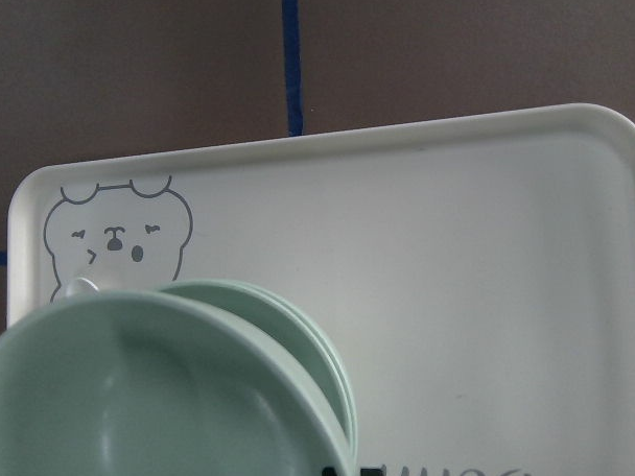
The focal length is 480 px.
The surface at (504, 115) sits 25.4 centimeters from the camera.
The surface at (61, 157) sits 33.1 centimeters from the camera.
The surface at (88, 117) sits 32.7 centimeters from the camera.
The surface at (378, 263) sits 26.9 centimeters from the camera.
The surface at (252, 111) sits 29.7 centimeters from the camera.
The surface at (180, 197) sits 30.3 centimeters from the camera.
